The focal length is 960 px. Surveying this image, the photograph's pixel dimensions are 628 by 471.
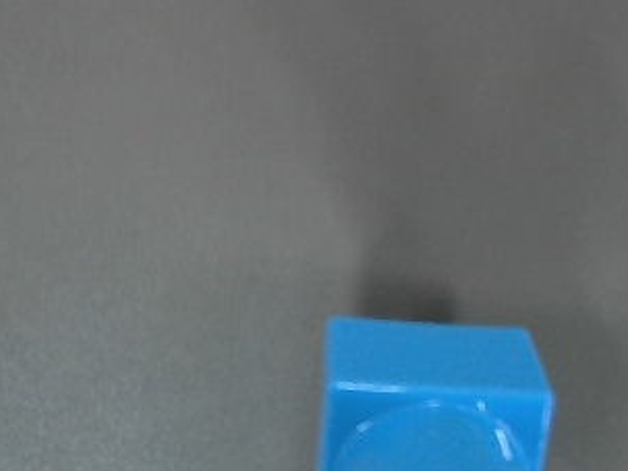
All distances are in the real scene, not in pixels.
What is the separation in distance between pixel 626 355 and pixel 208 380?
2.93 inches

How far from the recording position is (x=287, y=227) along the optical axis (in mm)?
162

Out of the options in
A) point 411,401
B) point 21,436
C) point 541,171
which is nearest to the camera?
point 411,401

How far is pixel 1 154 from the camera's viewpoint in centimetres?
16.0

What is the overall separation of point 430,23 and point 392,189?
0.092 ft

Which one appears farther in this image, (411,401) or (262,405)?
(262,405)

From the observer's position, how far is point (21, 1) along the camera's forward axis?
0.15 meters

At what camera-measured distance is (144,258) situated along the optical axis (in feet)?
0.54

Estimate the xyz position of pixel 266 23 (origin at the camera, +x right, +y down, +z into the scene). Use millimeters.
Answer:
(-7, -33, 150)

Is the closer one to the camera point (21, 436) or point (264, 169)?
point (264, 169)

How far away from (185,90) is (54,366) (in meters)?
0.06

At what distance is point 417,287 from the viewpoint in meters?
0.17

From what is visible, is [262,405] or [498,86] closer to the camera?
[498,86]

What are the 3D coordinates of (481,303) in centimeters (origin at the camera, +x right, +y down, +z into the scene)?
(2.9, 1.2, 16.7)

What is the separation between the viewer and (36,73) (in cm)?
15.4

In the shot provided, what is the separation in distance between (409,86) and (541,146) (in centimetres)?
2.4

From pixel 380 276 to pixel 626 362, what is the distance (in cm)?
4.7

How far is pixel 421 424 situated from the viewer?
132 millimetres

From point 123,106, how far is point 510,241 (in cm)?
6.8

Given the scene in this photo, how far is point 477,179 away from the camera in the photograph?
158 mm

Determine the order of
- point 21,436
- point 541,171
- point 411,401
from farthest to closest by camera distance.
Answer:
point 21,436 → point 541,171 → point 411,401

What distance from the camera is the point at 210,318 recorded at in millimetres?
170

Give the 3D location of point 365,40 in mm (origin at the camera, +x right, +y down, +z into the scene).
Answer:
(8, -31, 150)
